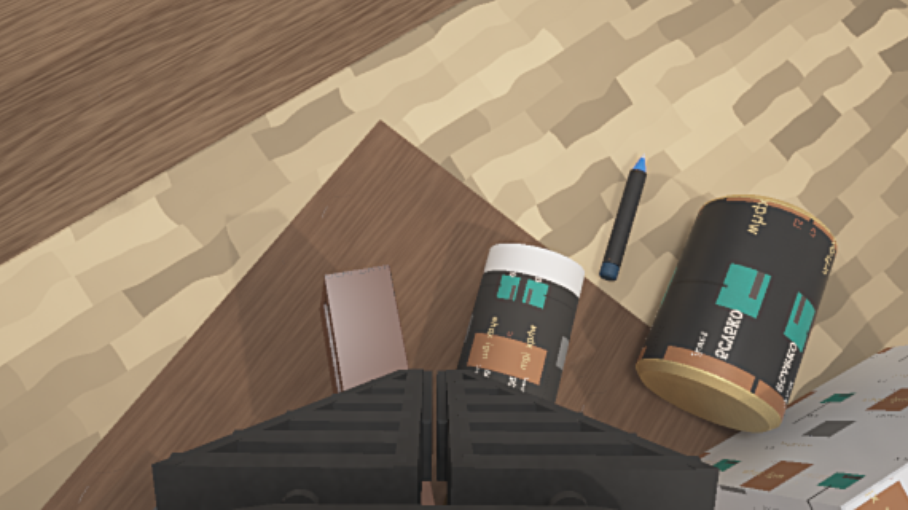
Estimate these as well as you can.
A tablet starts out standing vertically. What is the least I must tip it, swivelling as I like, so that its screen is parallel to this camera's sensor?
72°
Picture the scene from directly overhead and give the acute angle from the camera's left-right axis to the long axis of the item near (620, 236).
70°
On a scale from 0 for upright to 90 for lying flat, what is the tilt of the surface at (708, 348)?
53°
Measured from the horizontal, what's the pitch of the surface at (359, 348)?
0°
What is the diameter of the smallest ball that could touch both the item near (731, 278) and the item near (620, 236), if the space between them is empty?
0.028 m
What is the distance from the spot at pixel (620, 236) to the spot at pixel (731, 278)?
0.073 m
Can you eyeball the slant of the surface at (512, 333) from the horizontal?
22°
